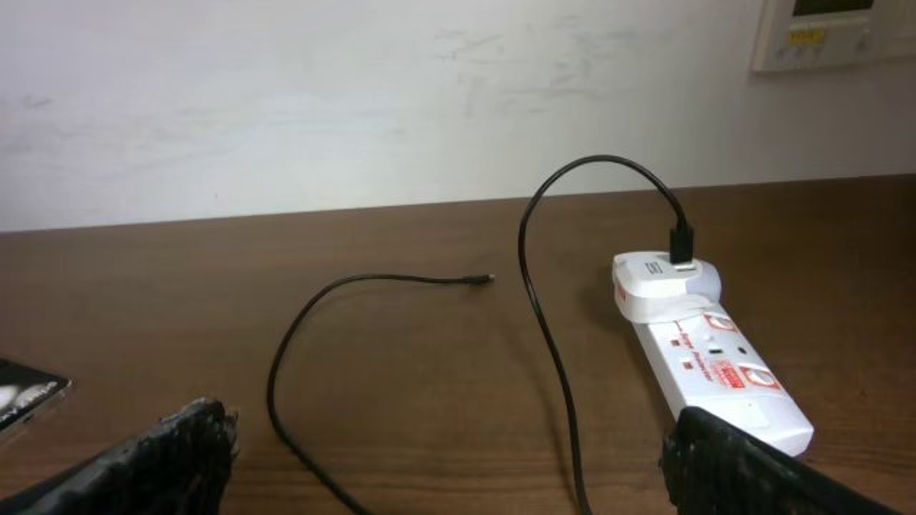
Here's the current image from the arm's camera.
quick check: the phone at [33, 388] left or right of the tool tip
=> left
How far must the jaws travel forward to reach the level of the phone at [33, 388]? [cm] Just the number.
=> 21.2
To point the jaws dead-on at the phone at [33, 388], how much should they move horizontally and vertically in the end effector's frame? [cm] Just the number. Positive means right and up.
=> -33.1, -17.3
